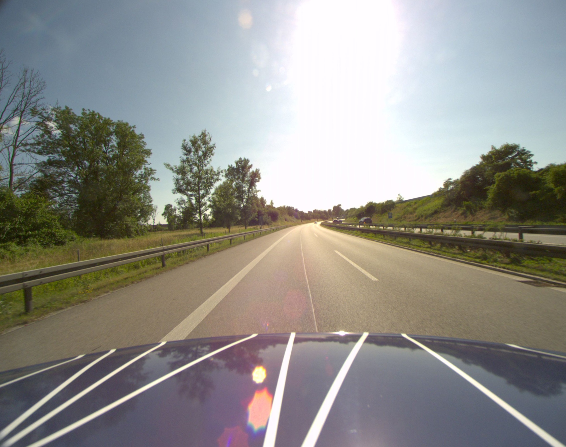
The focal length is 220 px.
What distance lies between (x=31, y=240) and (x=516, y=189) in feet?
164

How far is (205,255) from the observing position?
38.5 ft

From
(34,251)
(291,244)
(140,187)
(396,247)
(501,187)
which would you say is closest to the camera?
(396,247)

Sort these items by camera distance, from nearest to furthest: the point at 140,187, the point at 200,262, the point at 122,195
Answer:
1. the point at 200,262
2. the point at 122,195
3. the point at 140,187

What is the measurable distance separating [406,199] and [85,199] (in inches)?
3026

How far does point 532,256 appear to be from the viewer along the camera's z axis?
545cm

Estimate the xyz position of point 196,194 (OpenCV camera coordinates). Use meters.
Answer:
(-9.88, -3.31, 25.45)

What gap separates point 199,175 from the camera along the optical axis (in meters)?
24.0

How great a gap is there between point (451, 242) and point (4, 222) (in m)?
33.8

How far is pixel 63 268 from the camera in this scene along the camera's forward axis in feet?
38.1

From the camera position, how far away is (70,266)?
11.1 metres

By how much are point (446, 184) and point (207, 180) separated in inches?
1625

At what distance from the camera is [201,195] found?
25.3 metres

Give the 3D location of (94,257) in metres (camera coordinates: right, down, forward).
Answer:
(-11.15, 2.03, 13.36)

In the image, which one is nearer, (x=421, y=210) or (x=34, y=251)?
(x=34, y=251)

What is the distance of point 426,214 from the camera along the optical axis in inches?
1579

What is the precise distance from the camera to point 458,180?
37.6 metres

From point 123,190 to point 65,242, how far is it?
1616cm

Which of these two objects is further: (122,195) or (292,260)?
(122,195)

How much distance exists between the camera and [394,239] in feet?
47.4

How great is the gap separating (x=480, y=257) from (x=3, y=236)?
3283cm

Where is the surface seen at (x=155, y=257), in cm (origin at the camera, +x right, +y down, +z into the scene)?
(-438, 118, 765)

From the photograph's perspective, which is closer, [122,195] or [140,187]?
[122,195]
